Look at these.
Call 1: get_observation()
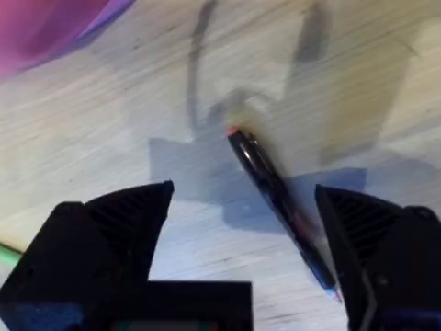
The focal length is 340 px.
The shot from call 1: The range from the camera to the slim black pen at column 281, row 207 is 215 millimetres.
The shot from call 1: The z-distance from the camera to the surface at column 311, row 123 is 199 millimetres.
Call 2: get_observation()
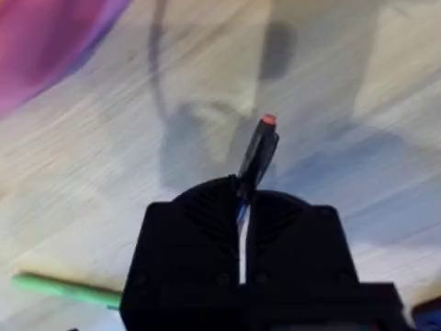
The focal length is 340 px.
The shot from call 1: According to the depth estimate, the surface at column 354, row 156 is 201 millimetres from the camera.
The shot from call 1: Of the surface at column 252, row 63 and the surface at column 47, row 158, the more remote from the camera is the surface at column 47, row 158.
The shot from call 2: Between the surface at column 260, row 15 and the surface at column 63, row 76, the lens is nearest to the surface at column 260, row 15.
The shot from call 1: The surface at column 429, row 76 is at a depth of 175 millimetres.
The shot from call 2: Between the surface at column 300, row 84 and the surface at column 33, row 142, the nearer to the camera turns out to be the surface at column 300, row 84.
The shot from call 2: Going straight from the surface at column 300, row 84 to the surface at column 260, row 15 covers 46 millimetres.
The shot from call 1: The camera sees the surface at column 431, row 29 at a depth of 166 millimetres.
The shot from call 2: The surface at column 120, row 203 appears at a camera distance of 257 millimetres.
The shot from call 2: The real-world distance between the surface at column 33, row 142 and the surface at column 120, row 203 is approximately 74 millimetres.
